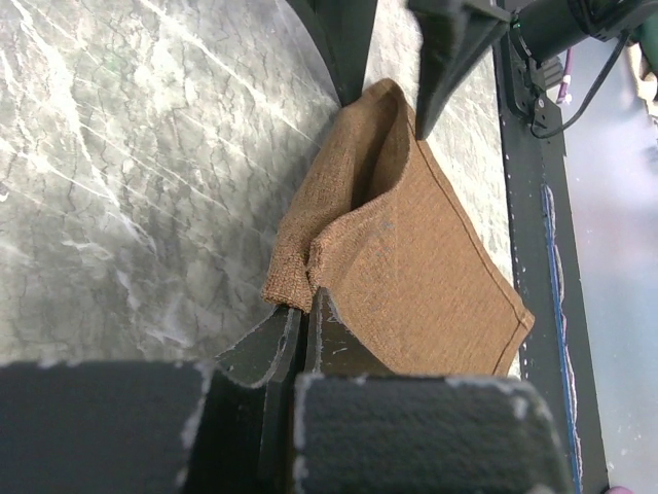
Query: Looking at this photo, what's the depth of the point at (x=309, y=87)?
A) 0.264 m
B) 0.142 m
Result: A)
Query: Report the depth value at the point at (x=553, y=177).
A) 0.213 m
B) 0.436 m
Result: B)
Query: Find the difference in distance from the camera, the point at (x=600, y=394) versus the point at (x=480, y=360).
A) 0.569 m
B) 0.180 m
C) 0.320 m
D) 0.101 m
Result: D)
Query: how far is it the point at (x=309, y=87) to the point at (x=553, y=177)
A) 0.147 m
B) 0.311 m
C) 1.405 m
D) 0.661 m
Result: B)
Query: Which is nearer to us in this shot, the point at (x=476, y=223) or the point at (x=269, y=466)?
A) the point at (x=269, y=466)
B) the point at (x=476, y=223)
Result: A)
